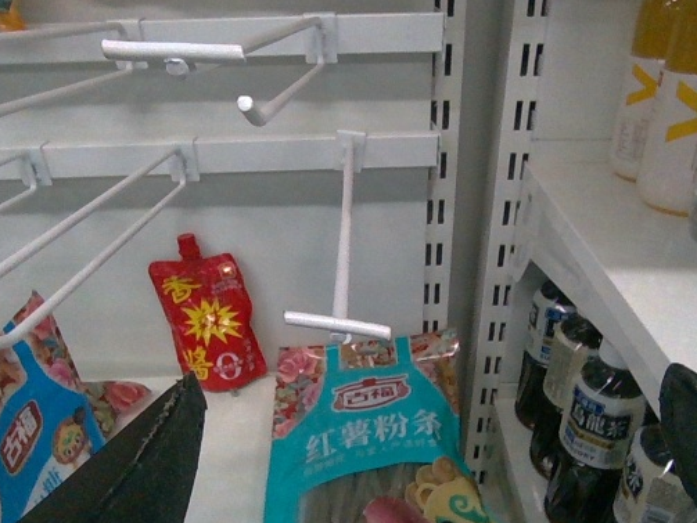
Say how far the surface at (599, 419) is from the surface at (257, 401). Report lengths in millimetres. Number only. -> 341
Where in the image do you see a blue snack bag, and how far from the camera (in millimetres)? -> (380, 498), 422 mm
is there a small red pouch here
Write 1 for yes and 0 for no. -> 1
